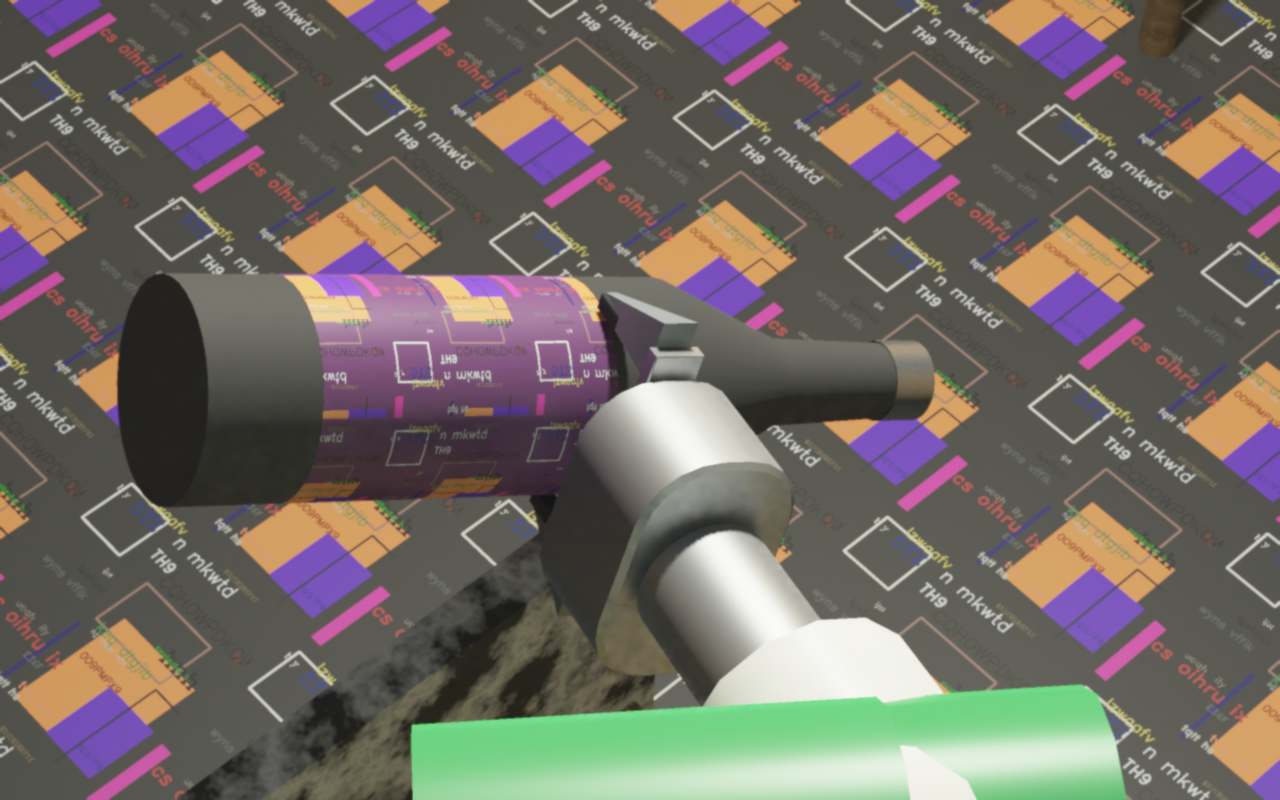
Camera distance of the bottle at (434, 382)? 101.6 centimetres.
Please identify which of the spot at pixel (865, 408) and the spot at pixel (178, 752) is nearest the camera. The spot at pixel (865, 408).
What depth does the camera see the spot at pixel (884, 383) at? 114.0 centimetres.
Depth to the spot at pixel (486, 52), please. 234.0 centimetres.
